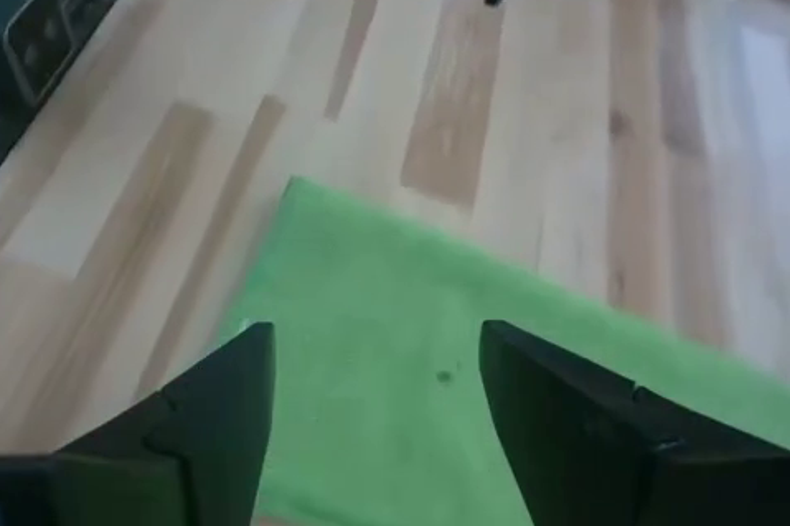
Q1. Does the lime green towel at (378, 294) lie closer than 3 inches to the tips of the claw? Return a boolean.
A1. false

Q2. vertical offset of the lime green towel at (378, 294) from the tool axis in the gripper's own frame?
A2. 2.3 inches down

